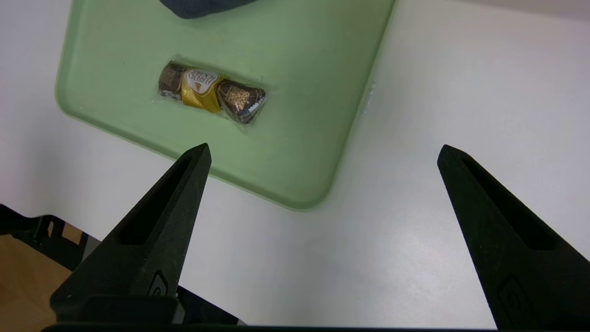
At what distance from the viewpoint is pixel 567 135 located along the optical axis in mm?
240

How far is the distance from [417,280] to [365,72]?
0.660ft

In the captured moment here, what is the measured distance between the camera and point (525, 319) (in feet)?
0.22

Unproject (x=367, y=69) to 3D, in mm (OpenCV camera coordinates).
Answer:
(66, -93, 282)

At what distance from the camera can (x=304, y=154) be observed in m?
0.30

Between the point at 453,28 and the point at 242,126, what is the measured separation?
22.0cm

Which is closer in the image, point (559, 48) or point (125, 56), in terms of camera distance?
point (559, 48)

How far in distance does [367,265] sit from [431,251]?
0.06 m

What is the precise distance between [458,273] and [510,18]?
0.22 meters

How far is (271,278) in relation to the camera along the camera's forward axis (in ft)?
1.04

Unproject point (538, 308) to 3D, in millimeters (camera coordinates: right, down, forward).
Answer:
(52, 30, 64)

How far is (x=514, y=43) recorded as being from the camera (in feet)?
0.82

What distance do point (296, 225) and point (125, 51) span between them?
29.4cm

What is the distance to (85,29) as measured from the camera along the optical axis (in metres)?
0.38

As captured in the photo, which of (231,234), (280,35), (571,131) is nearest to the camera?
(571,131)

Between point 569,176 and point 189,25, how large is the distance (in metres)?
0.39

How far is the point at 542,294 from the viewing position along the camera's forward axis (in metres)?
0.06

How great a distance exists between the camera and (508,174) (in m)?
0.25

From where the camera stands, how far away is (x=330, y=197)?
0.30 metres

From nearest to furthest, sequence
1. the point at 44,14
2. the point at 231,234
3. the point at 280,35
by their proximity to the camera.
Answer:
the point at 280,35
the point at 231,234
the point at 44,14

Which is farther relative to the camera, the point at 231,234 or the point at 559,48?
the point at 231,234

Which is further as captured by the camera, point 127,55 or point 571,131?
point 127,55

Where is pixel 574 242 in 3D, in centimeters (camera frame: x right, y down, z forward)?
(22.5, 6.1, 24.1)
